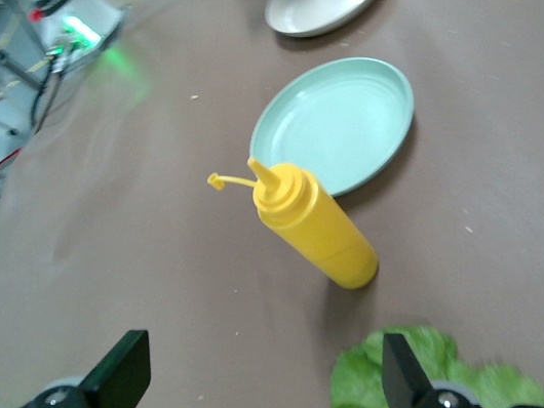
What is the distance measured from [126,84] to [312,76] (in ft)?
1.60

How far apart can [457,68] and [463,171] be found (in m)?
0.14

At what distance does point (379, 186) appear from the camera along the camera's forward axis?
0.40 metres

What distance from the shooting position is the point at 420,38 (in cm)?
46.9

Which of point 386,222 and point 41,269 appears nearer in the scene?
point 386,222

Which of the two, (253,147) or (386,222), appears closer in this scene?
(386,222)

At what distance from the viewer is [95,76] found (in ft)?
3.10

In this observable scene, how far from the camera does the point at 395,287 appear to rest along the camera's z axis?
340 millimetres

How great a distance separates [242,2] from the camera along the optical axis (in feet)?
2.46

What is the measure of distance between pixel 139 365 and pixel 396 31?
49.6 cm

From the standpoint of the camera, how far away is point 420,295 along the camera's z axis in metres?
0.33

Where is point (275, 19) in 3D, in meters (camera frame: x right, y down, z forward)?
(0.006, -0.289, 0.617)

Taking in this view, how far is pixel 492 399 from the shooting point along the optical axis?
26.0 centimetres

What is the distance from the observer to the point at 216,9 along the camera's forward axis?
0.80 m

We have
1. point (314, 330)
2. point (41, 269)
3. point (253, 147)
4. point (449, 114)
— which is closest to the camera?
point (314, 330)

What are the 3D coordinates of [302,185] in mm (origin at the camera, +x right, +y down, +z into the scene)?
(20, -12, 253)

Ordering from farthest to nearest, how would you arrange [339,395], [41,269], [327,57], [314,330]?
[41,269]
[327,57]
[314,330]
[339,395]

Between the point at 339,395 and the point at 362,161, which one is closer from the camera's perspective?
the point at 339,395

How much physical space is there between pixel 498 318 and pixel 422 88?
0.26 meters

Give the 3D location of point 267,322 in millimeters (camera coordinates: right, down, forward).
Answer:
(-4, 116, 390)

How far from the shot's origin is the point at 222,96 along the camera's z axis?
627 millimetres

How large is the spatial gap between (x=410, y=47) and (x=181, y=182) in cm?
35.3

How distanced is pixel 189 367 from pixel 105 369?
31.3 centimetres
